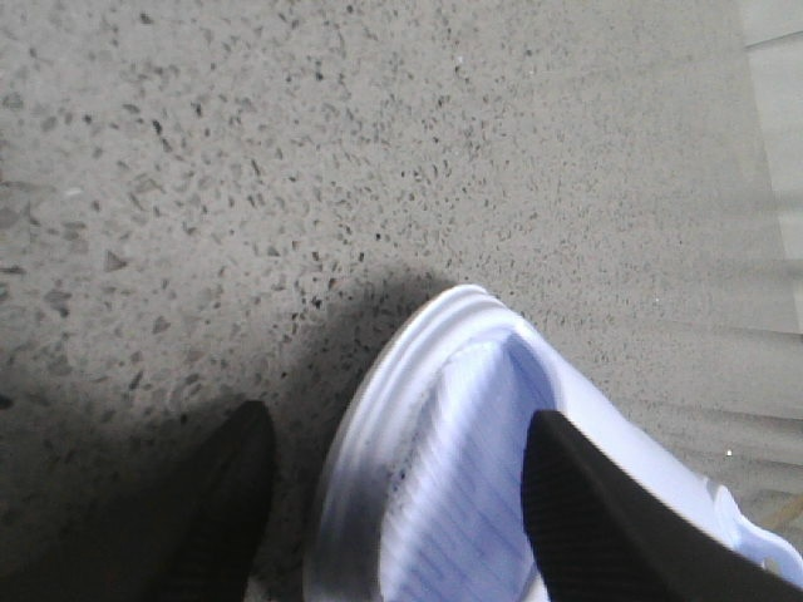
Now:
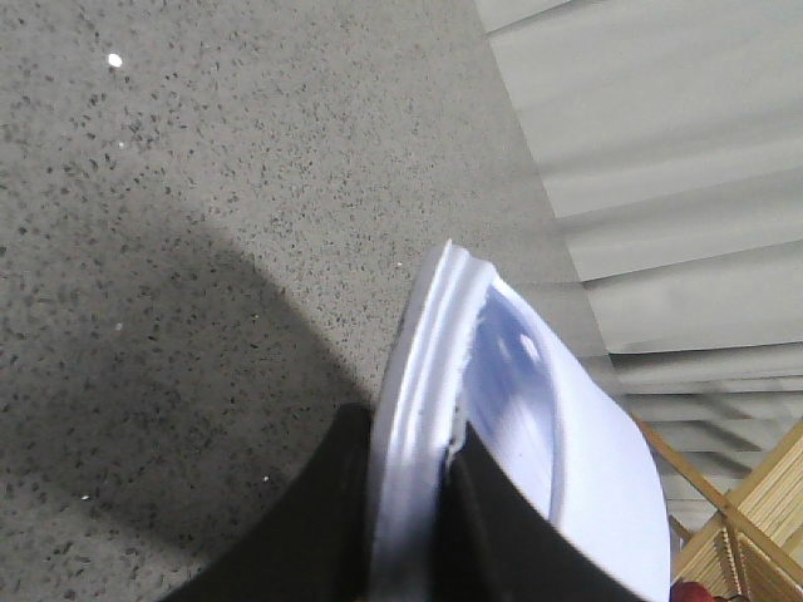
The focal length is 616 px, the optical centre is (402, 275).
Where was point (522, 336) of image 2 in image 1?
moved
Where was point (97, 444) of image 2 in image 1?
hidden
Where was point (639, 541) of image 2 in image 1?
out of view
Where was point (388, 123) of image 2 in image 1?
[656, 139]
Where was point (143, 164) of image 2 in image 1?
[466, 170]
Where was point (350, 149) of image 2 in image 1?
[624, 166]
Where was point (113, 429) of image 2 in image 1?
hidden
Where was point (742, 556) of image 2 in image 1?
out of view
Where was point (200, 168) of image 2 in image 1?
[507, 177]
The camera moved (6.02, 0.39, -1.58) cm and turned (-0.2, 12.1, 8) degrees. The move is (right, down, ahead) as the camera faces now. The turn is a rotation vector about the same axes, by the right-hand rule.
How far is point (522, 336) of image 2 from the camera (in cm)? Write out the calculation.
Same point in image 1: it moved, so can't triangulate
Estimated depth ~ 15.5 cm
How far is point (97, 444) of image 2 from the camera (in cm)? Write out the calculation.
Same point in image 1: hidden, so can't triangulate
Estimated depth ~ 17.9 cm
